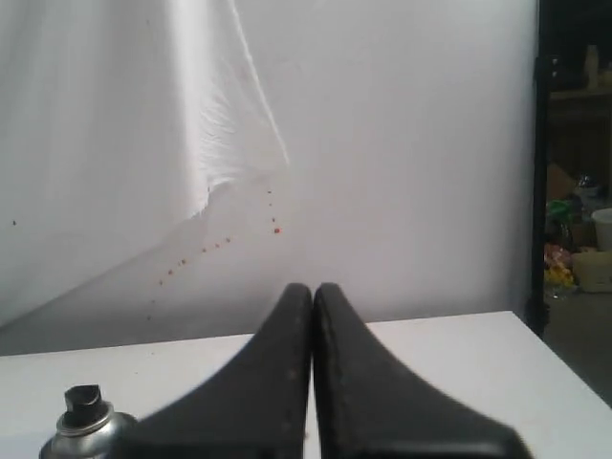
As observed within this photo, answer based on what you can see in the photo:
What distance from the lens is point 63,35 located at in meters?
0.72

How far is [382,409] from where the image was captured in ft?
0.20

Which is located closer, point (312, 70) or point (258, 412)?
point (258, 412)

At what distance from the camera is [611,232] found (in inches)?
116.66

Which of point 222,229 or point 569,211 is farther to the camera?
point 569,211

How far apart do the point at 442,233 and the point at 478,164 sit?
126 mm

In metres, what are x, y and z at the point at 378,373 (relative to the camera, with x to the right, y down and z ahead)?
(0.012, 0.026, 0.075)

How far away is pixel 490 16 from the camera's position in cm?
71.2

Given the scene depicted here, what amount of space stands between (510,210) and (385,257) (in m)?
0.22

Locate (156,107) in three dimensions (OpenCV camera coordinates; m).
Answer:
(-0.229, -0.159, 0.729)

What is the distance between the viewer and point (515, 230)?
2.575 feet

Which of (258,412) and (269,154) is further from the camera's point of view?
(269,154)

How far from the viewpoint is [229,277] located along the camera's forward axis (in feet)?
2.67

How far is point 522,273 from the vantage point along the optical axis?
2.623ft

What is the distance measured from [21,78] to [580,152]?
391.1 cm

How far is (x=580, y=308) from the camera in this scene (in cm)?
251.7

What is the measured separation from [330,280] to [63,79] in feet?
1.75

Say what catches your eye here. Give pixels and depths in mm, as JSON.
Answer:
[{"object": "white backdrop", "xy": [382, 143], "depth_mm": 755}]
